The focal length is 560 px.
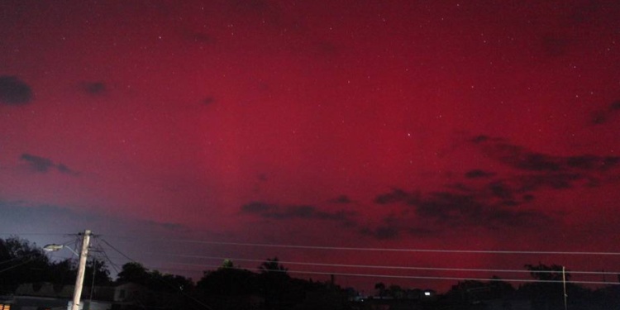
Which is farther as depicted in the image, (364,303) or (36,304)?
(364,303)

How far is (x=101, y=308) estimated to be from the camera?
175ft

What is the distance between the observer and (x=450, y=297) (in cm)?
6881

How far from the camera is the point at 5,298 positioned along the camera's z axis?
48125 millimetres

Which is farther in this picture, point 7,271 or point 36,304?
point 7,271

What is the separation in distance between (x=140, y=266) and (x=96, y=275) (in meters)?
8.80

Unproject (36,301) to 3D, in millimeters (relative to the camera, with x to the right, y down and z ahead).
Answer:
(-25713, 13771, 52312)

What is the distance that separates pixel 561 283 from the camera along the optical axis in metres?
74.0

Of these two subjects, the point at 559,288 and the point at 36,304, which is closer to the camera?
the point at 36,304

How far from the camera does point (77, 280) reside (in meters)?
22.9

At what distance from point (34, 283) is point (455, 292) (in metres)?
51.2

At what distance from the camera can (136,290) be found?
59.3 m

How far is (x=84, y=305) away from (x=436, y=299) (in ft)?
130

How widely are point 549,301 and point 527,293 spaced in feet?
17.7

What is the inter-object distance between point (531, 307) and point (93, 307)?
47.0 meters

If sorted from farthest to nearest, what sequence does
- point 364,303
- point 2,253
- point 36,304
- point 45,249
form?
point 2,253 > point 364,303 > point 36,304 > point 45,249

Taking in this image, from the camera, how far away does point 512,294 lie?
72.4m

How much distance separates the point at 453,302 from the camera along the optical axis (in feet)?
209

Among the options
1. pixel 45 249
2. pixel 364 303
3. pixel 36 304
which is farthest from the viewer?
pixel 364 303

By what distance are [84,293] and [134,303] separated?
6.12m

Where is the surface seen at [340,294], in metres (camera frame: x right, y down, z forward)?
(3.44, 15.92, 63.34)

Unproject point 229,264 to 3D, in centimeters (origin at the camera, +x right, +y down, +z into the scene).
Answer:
(-1098, 1498, 7575)

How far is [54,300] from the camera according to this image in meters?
52.6
